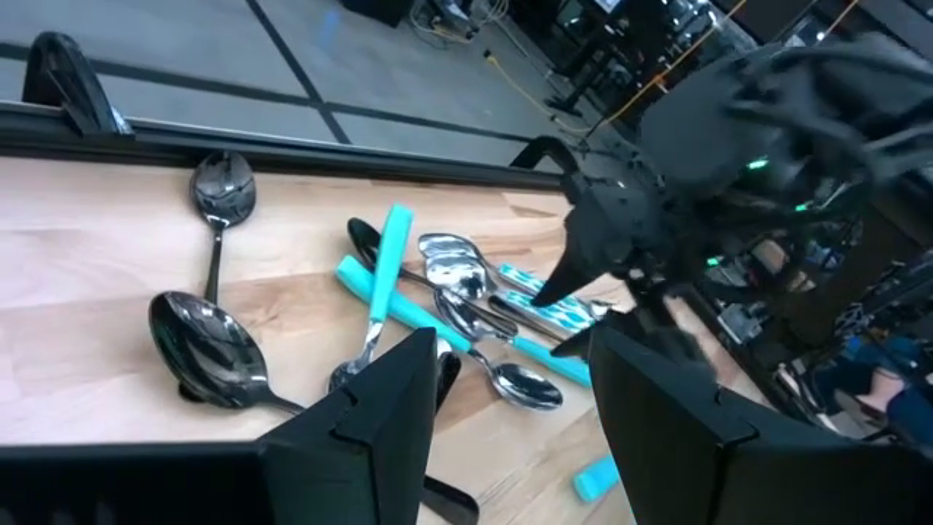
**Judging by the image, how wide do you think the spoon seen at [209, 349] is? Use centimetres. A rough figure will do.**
My estimate is 4 centimetres.

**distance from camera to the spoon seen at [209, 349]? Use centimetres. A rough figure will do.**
Its depth is about 22 centimetres.

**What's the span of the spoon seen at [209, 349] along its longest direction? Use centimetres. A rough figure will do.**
I'd guess 7 centimetres.

